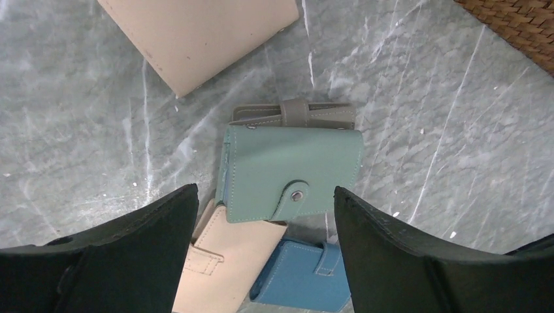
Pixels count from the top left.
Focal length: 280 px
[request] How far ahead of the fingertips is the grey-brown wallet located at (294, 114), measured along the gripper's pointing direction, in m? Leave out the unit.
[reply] 0.077
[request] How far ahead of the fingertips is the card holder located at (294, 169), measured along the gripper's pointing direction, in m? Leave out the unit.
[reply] 0.045
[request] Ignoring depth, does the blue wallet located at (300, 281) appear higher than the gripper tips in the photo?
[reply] No
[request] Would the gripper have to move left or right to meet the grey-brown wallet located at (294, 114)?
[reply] right
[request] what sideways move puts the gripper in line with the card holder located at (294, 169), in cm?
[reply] 1.9 right
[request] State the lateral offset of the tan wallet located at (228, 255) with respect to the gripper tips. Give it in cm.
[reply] 3.3 left
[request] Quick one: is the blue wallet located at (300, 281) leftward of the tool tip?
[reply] No
